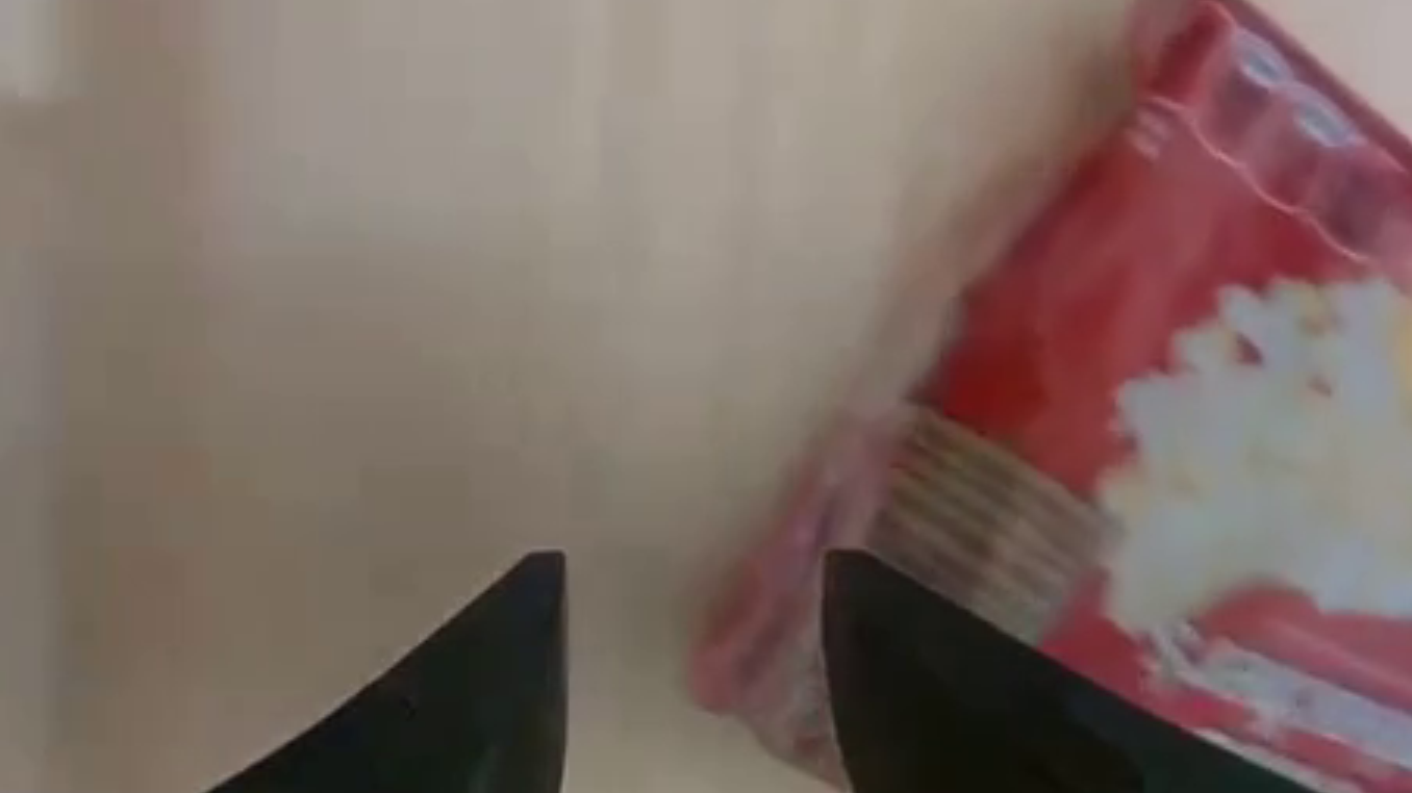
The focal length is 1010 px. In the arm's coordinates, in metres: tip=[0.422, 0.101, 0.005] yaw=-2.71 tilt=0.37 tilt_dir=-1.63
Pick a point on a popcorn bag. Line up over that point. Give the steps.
Popcorn bag: pixel (1238, 460)
Where the gripper would land: (690, 571)
Gap right in the image ≈ 0.065 m
Gap up in the image ≈ 0.013 m
Image right, in the arm's axes = (cos(yaw), sin(yaw)) = (cos(-2.71), sin(-2.71)) = (-0.908, -0.418)
Image up, in the arm's axes = (-sin(yaw), cos(yaw)) = (0.418, -0.908)
Move = gap right × image right + gap up × image up = 0.065 × (-0.908, -0.418) + 0.013 × (0.418, -0.908) = (-0.054, -0.039) m
New position = tip + move = (0.422, 0.101) + (-0.054, -0.039) = (0.368, 0.062) m
Distance to move = √((-0.054)² + (-0.039)²) = 0.067 m
Lined up before the move (within 0.02 m)? 0.067 ≥ 0.02, so no
